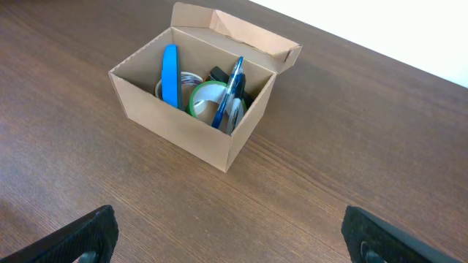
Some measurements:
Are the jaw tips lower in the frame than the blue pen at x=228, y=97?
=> yes
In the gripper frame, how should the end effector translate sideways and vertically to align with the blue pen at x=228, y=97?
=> 0.3 inches left and 1.3 inches down
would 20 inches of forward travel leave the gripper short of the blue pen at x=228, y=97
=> no
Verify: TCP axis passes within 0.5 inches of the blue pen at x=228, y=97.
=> no
